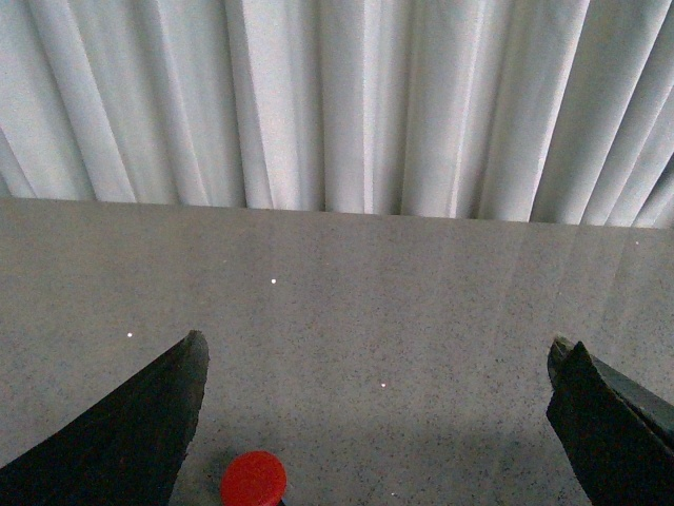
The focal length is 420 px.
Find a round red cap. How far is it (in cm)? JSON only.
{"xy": [254, 480], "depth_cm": 24.6}
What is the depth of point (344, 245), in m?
0.618
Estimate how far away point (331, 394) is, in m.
0.389
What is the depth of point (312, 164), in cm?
68.3
